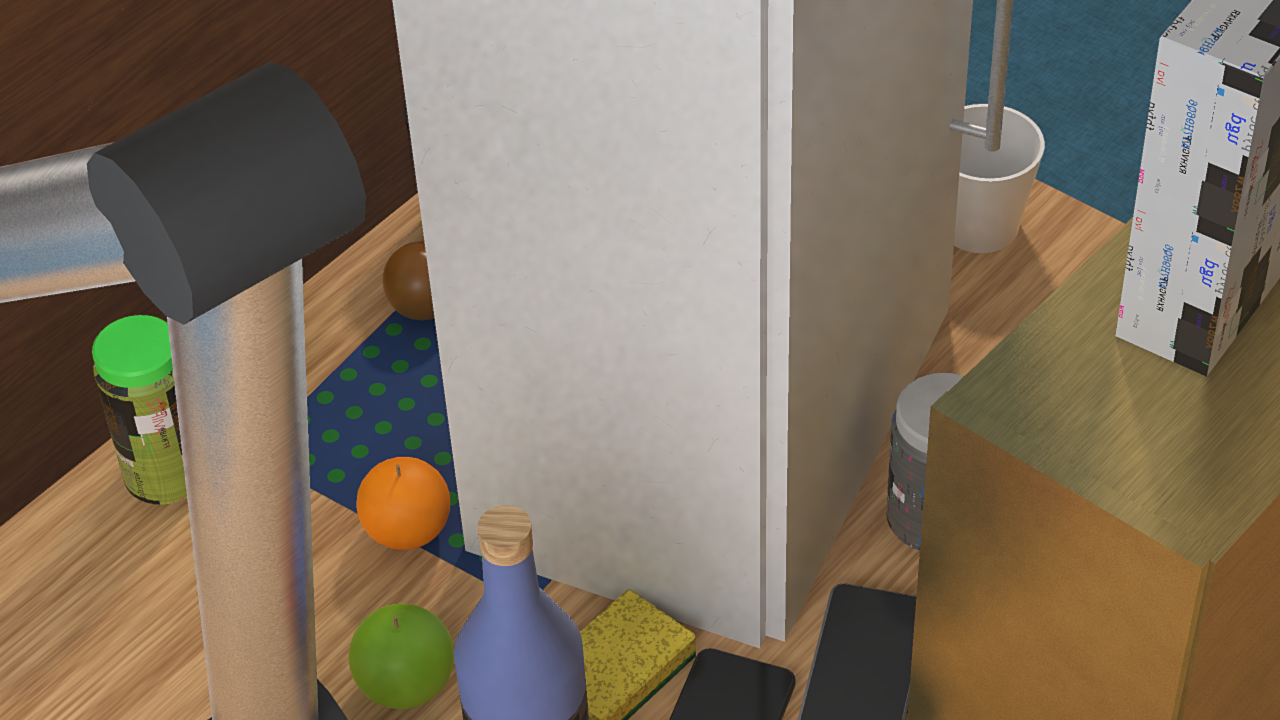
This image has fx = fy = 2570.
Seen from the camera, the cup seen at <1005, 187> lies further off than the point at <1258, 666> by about 0.4 m.
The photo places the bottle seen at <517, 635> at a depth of 1.5 m.
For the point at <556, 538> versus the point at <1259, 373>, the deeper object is the point at <556, 538>.
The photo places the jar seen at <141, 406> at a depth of 1.8 m.
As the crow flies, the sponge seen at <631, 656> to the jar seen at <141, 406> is 0.4 m.
